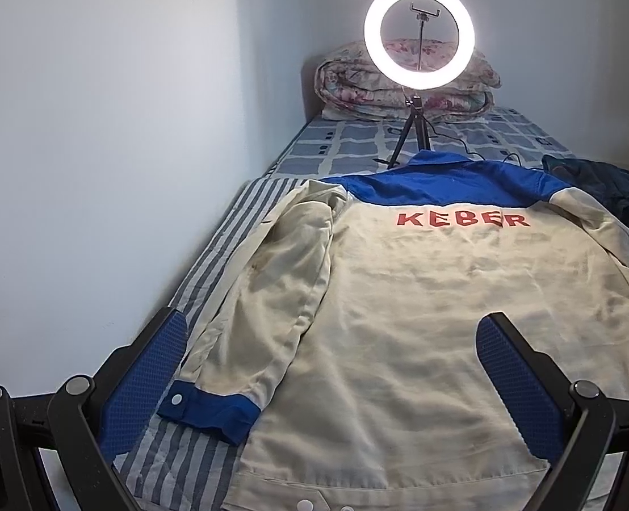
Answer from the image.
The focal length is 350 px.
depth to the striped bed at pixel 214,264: 0.569 m
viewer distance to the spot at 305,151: 1.065 m
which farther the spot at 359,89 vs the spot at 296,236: The spot at 359,89
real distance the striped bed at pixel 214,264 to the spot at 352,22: 1.598 m
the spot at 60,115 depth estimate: 0.297 m
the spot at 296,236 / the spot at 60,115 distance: 0.404 m
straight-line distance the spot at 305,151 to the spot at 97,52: 0.783 m
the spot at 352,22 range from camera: 1.530 m
